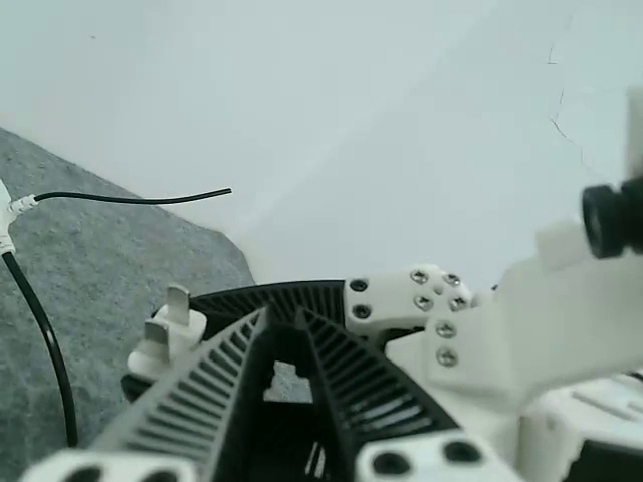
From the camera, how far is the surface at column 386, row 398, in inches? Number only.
3.4

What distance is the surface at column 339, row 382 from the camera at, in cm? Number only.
9.1

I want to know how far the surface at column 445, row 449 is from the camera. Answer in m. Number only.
0.073

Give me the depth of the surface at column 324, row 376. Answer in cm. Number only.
9.4

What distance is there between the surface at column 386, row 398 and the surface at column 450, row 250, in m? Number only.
0.513

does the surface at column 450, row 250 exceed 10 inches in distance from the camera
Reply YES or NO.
YES.

